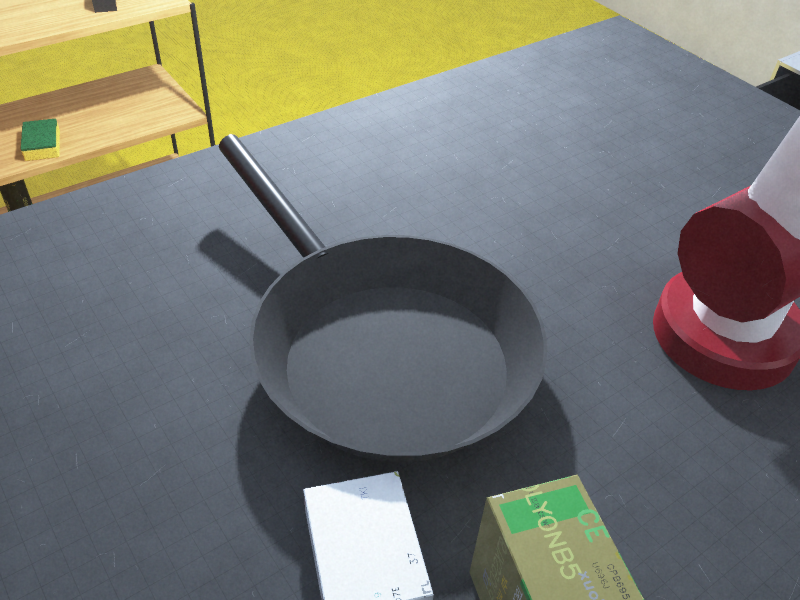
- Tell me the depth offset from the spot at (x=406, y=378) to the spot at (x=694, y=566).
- Close to -10.4 centimeters.
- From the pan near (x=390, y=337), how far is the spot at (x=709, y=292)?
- Around 26.6 centimeters.
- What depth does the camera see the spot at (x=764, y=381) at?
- Roughly 65.0 centimeters from the viewpoint.
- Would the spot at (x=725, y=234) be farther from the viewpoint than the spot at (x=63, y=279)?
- nope
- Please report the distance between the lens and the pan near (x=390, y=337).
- Around 68.1 centimeters.
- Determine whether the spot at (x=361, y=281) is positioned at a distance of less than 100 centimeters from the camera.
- yep
